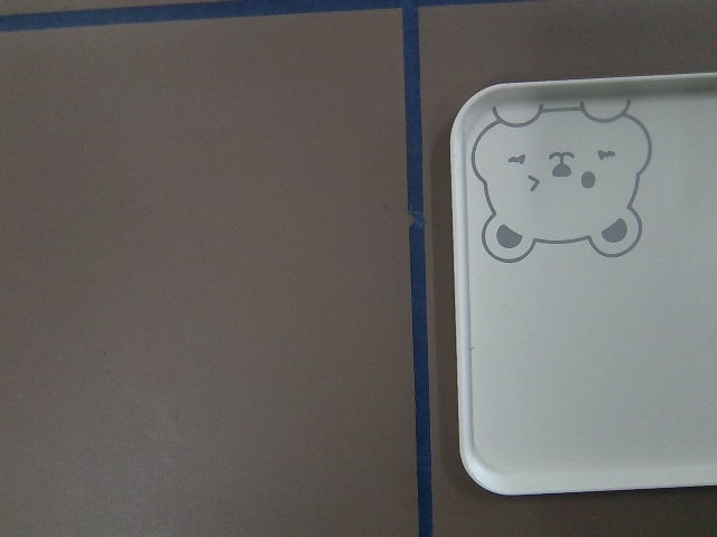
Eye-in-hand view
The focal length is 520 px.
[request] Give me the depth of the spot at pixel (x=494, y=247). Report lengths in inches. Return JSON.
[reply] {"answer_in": 13.3}
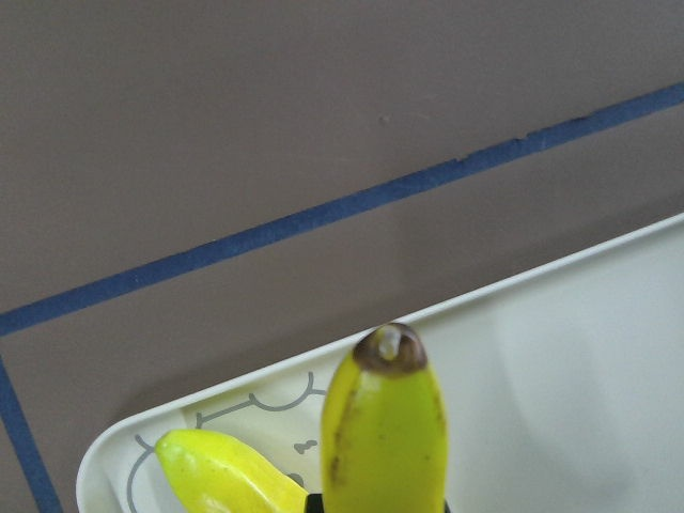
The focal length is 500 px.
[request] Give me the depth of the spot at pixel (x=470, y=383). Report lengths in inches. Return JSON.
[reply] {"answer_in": 9.4}
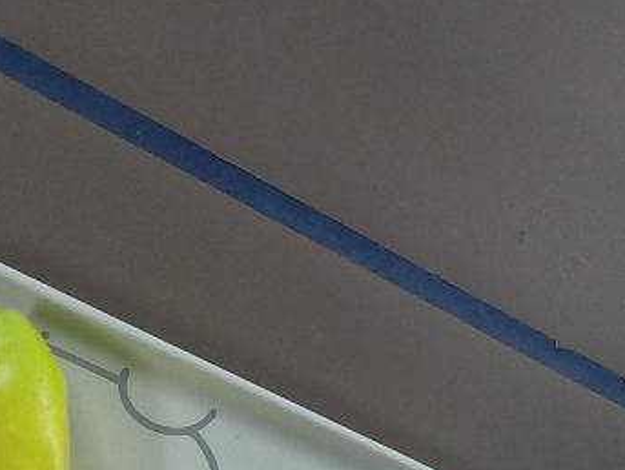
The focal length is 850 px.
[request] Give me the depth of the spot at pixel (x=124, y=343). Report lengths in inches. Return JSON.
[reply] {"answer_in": 10.1}
